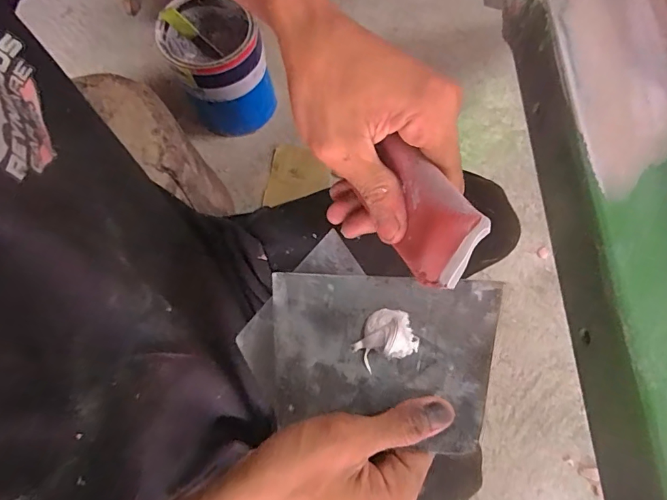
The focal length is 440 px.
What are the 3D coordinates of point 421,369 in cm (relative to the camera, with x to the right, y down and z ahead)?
(5.3, 7.0, 26.2)

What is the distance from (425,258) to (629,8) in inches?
8.09

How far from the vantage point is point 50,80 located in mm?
275

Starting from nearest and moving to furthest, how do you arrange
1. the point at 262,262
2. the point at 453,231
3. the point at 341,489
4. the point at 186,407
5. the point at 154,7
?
1. the point at 453,231
2. the point at 341,489
3. the point at 186,407
4. the point at 262,262
5. the point at 154,7

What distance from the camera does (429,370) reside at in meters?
0.260

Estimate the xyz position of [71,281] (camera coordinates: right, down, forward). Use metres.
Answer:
(-0.143, 0.017, 0.259)

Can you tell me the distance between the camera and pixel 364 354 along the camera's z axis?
26.9cm

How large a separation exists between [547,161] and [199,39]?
2.305ft

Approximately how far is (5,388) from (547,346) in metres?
0.736

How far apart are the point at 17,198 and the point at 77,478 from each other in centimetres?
17.0

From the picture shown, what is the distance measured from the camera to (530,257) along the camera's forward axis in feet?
2.609

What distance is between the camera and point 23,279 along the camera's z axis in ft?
0.758

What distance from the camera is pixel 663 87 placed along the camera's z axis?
0.232 m

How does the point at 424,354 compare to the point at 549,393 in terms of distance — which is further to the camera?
the point at 549,393

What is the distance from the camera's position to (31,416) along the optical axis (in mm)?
237

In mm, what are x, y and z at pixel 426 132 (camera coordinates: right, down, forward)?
(46, -58, 212)

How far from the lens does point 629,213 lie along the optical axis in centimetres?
21.7

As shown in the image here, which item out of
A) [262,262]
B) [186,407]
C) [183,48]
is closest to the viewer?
[186,407]

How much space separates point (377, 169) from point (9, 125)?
0.185 m

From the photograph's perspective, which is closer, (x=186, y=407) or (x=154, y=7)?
(x=186, y=407)

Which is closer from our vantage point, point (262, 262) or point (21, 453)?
point (21, 453)

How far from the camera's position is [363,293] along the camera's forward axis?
282 mm

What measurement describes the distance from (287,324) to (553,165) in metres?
0.190
